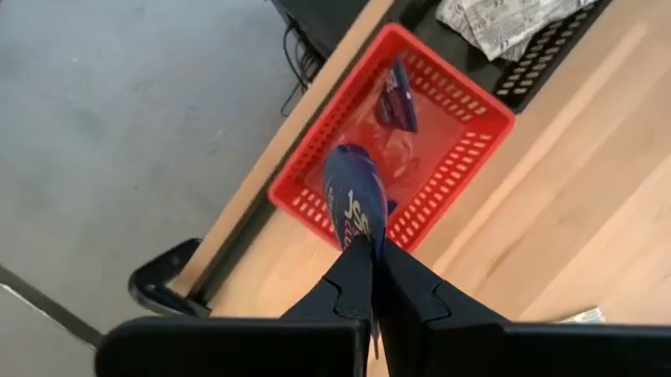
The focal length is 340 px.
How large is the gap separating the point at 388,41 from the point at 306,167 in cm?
11.5

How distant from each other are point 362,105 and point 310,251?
0.457ft

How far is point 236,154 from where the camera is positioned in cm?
113.0

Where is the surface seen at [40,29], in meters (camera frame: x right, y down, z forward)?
(-0.997, -0.542, 1.125)

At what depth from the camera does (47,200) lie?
3.946 feet

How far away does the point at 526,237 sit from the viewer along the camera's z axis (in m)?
0.300

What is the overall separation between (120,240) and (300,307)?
138.6 cm

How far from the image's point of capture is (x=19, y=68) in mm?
1146

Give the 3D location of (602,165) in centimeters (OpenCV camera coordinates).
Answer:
(22.6, -2.2, 28.7)

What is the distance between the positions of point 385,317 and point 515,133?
260 mm

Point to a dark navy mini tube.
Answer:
(354, 201)

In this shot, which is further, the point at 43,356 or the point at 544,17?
the point at 43,356

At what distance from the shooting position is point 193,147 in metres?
1.138

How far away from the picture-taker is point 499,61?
0.277 meters

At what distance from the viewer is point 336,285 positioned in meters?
0.071

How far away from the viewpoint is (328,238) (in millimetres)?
254

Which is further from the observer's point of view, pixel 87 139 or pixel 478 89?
pixel 87 139

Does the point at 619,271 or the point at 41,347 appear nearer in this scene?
the point at 619,271
